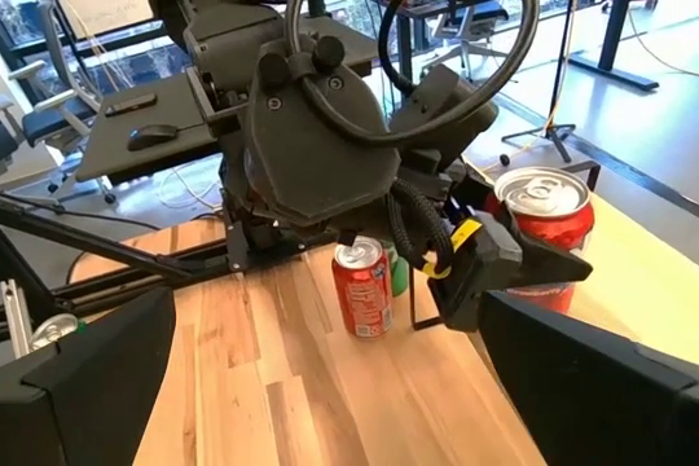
Question: Robot, is the red can at (360, 259) under 8.6 inches from your finger tips?
Options: Yes | No
Answer: No

